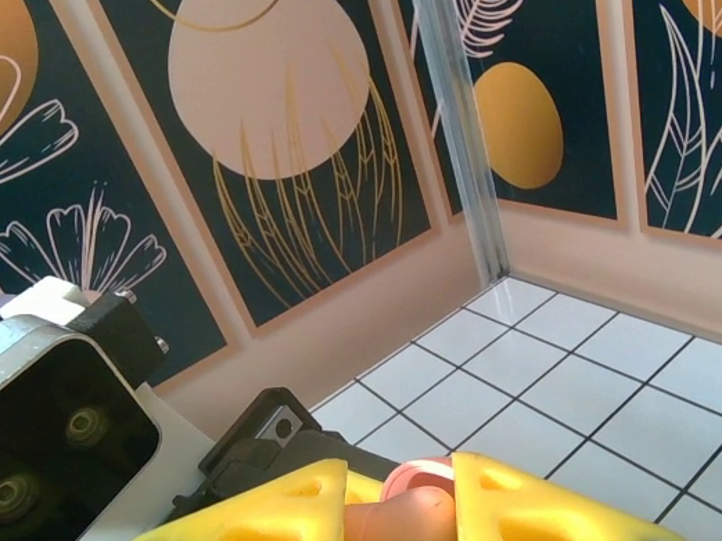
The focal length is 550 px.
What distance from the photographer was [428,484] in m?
0.093

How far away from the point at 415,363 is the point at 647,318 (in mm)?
305

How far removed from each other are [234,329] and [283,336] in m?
0.070

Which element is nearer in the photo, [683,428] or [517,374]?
[683,428]

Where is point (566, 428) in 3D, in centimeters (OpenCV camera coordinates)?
(21.6, 16.7, 56.1)

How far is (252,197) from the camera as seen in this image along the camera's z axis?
0.695m

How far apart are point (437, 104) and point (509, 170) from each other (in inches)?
5.67

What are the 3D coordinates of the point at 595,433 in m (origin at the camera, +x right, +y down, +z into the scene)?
(0.240, 0.167, 0.542)

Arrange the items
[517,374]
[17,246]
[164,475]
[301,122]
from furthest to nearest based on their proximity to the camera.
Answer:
[301,122]
[517,374]
[17,246]
[164,475]

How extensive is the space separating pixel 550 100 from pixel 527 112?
0.046m

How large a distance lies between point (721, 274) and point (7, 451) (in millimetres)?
678

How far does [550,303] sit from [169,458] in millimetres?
692

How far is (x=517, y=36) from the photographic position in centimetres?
67.8

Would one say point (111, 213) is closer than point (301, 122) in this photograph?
Yes

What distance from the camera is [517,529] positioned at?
0.068m

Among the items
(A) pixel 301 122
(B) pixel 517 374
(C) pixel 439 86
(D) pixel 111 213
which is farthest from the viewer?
(C) pixel 439 86

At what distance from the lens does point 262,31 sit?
657 millimetres

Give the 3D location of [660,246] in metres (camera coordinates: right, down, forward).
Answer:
(0.363, -0.029, 0.643)

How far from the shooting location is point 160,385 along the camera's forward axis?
0.686 metres

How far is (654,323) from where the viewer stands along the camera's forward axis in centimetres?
66.1

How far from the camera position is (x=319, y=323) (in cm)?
78.3

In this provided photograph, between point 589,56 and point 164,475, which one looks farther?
point 589,56

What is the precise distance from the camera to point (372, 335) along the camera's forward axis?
2.738 feet
